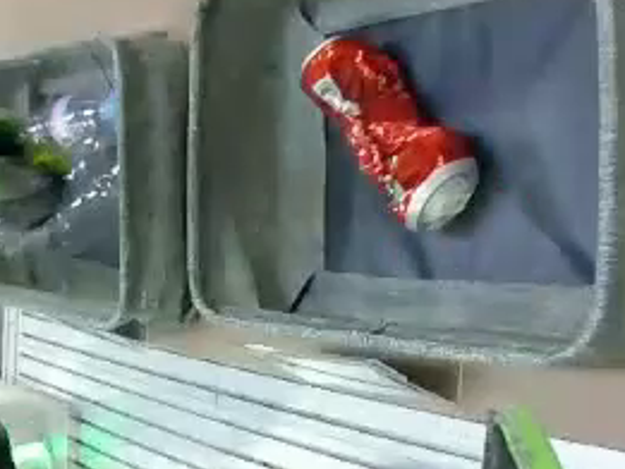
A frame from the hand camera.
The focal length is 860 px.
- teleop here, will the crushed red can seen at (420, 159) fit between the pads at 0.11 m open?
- yes
